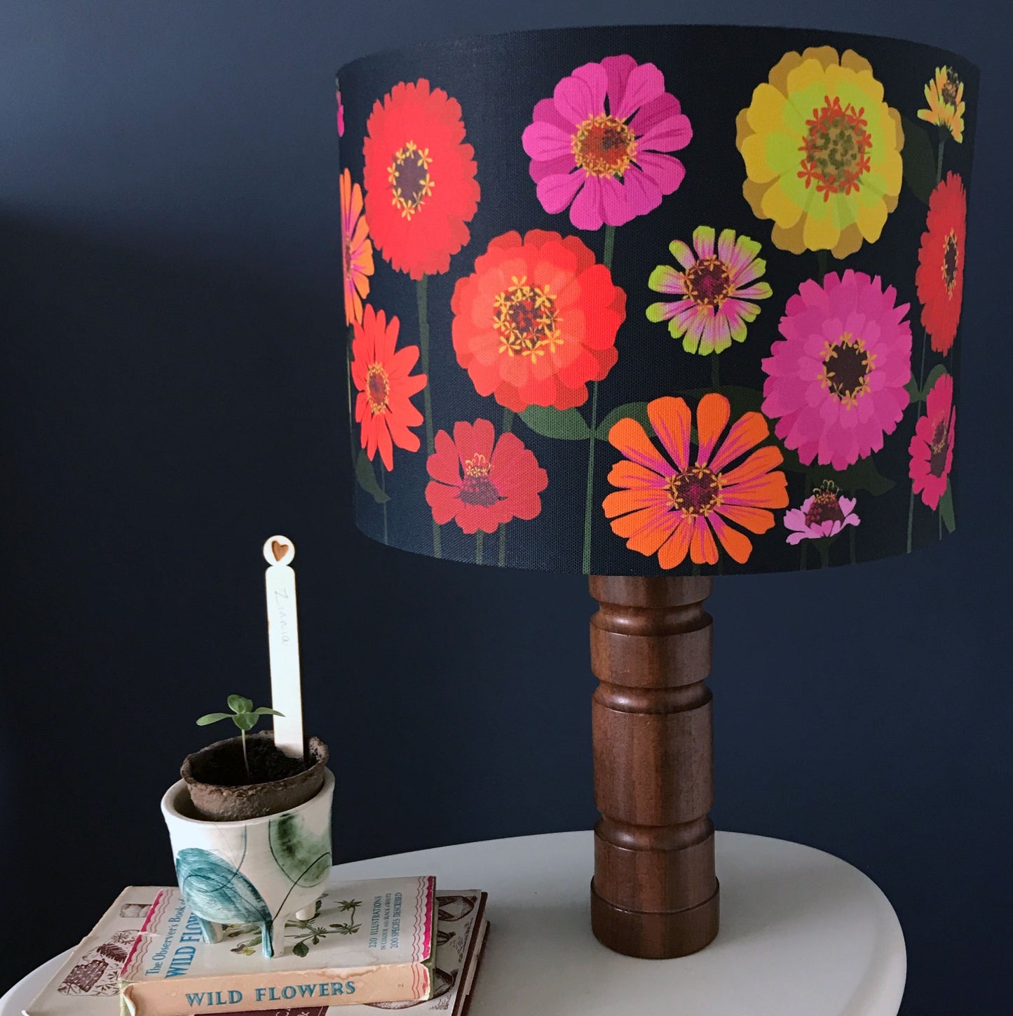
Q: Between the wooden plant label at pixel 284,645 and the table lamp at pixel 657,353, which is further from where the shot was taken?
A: the wooden plant label
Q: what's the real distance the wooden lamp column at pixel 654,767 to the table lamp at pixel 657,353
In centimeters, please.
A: about 23.3 cm
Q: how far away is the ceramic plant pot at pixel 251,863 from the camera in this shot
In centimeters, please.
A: about 81.8 cm
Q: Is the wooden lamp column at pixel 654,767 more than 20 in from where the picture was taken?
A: yes
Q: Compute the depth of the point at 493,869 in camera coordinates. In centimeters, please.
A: about 98.6 cm
